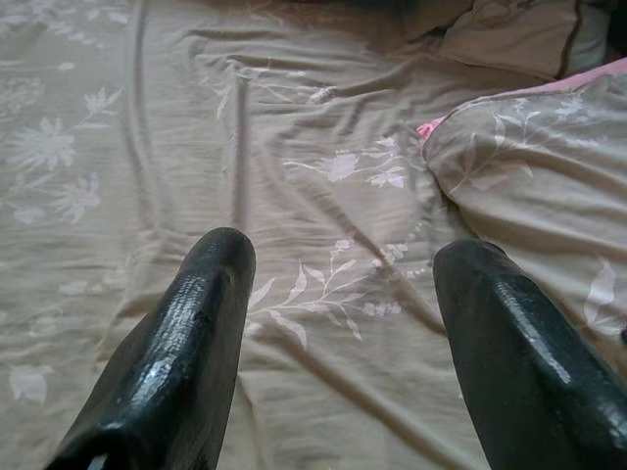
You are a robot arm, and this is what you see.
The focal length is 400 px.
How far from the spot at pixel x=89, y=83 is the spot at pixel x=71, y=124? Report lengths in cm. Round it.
9
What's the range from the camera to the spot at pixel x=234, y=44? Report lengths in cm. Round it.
66
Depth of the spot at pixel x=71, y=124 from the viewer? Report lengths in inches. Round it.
21
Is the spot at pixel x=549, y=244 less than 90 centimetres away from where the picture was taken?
Yes.
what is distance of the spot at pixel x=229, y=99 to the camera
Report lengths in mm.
582
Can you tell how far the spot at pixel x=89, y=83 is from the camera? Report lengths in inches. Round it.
23
